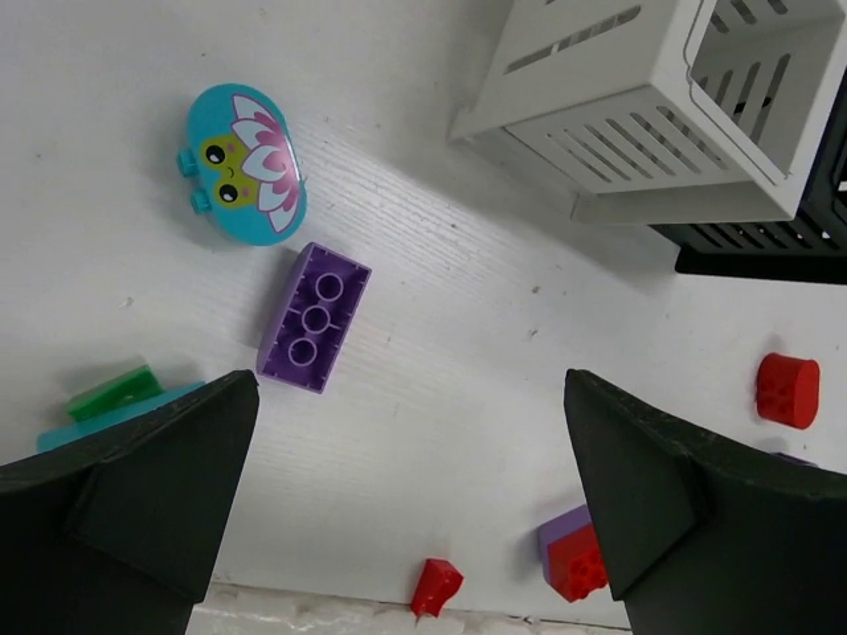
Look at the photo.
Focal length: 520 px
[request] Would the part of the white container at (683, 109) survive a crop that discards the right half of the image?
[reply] No
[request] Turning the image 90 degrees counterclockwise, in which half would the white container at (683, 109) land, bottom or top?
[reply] Top
